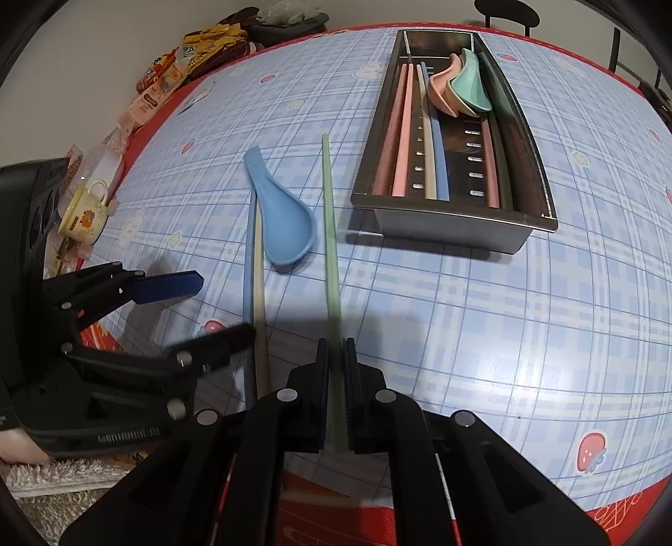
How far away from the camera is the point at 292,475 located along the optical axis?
11.4 centimetres

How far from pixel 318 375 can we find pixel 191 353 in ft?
0.20

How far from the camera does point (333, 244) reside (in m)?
0.16

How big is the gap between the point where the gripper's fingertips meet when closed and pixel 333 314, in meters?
0.02

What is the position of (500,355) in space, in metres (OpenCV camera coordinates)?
(0.082, 0.038, 0.106)

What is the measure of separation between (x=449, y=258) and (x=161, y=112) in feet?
2.63

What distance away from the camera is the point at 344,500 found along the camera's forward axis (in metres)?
0.10

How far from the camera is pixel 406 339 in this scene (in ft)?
0.41

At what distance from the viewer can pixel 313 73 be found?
261mm

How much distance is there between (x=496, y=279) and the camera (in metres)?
0.12

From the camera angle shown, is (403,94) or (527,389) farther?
(403,94)

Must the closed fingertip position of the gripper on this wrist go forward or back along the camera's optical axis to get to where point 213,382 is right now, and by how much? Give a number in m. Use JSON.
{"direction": "forward", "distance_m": 0.020}

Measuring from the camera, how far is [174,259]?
0.20m

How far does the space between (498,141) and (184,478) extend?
0.766 feet

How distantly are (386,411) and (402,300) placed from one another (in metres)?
0.07

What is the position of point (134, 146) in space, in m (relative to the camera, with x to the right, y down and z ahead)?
(-0.515, -0.343, 0.448)

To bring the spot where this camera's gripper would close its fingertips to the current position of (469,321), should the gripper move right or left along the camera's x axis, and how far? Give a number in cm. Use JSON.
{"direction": "right", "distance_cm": 6.7}

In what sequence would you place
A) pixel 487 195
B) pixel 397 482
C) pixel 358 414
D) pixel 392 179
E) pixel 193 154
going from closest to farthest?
pixel 397 482 < pixel 358 414 < pixel 487 195 < pixel 392 179 < pixel 193 154

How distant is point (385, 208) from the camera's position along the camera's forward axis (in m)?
0.11

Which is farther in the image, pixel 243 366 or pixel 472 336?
pixel 243 366

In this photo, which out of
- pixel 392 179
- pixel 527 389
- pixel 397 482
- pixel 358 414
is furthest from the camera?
pixel 392 179

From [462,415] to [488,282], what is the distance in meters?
0.08

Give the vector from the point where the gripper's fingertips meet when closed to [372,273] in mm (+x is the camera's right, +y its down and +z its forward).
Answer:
(20, -40, 13)

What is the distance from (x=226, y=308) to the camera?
0.17 meters

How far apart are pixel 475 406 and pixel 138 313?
282mm

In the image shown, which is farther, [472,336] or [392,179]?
[392,179]

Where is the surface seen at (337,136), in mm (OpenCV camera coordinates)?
(3, -119, 193)
